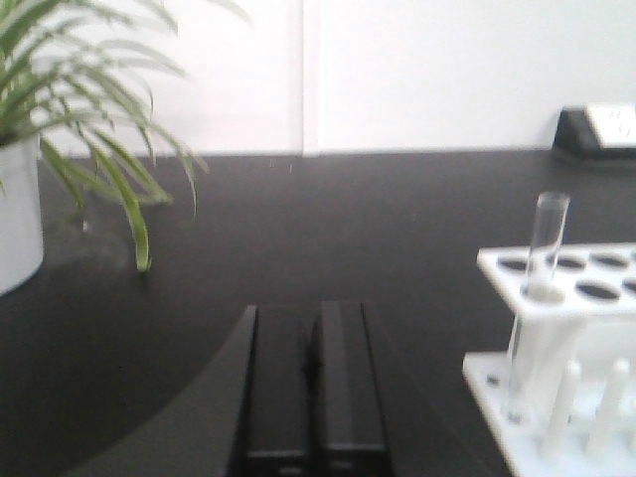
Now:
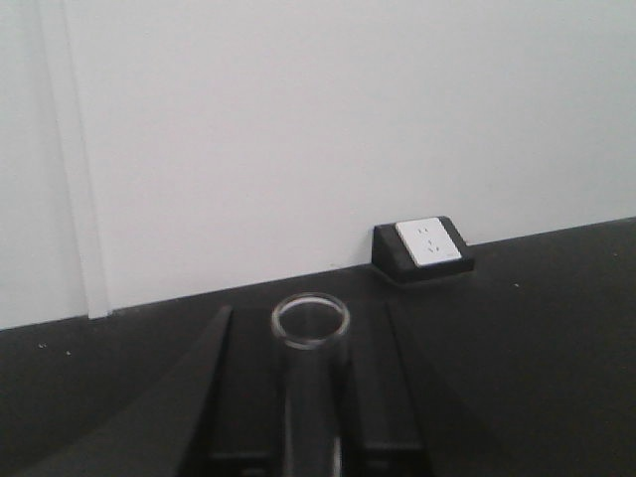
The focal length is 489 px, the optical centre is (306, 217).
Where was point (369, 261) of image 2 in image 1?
[550, 144]
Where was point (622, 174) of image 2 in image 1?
out of view
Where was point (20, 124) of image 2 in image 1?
out of view
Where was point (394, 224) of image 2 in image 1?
[584, 107]
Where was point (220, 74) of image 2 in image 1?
out of view
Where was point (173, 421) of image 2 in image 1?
on the gripper
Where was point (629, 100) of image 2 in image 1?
out of view
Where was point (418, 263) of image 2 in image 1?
[604, 145]
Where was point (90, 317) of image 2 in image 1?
[304, 152]
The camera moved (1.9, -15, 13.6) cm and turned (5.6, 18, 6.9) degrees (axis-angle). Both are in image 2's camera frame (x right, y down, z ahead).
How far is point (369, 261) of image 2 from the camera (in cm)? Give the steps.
Same point in image 1: (550, 144)
Lens distortion: small
Without the rotation = (550, 144) rotated by (-5.6, -18, -6.9) degrees = (371, 180)
Parallax in y = 180 - 261 = -81 px
Pixels from centre = 180 - 217 = -37 px
Depth = (focal length * move down - pixels from centre * move ahead) / parallax = (489 * (-15) - (-37) * 13.6) / (-81) = (-7335 - (-503.2)) / (-81) = -6831.8 / (-81) = 84.3 cm
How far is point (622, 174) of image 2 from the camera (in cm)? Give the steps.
Same point in image 1: out of view, so can't triangulate
Depth ≈ 104.4 cm
